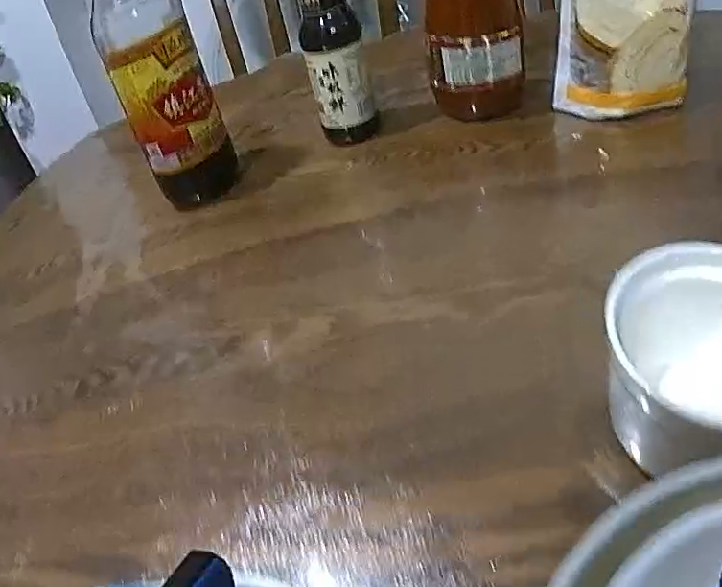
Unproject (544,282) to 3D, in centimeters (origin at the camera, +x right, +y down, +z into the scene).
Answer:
(9.3, -0.7, 29.1)

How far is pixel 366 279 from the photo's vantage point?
0.323 meters

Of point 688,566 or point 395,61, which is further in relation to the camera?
point 395,61

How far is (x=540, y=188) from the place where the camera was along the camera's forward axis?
348 millimetres

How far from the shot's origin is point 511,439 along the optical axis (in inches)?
9.10

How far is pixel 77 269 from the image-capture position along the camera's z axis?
1.388 ft

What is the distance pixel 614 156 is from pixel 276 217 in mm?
226

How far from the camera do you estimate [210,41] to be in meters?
1.319

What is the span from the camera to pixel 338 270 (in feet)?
1.098

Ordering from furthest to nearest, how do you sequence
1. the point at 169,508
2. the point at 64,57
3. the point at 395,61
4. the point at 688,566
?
1. the point at 64,57
2. the point at 395,61
3. the point at 169,508
4. the point at 688,566

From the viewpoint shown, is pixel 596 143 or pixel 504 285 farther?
pixel 596 143

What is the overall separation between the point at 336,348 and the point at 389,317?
0.031 meters

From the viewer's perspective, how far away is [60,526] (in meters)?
0.259

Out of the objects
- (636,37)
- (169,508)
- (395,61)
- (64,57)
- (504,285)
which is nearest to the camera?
(169,508)

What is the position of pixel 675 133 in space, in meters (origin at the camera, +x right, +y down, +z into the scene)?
(0.217, -0.123, 0.369)

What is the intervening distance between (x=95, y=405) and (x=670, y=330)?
11.71 inches

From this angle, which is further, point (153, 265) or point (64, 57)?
point (64, 57)

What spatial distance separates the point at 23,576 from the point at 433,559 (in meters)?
0.215

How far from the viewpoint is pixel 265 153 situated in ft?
1.507

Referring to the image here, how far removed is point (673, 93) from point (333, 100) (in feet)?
0.821

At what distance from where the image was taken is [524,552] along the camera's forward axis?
7.69 inches

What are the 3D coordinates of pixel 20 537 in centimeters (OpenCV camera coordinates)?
(-19.2, 11.8, 26.0)

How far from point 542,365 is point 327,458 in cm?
10.5
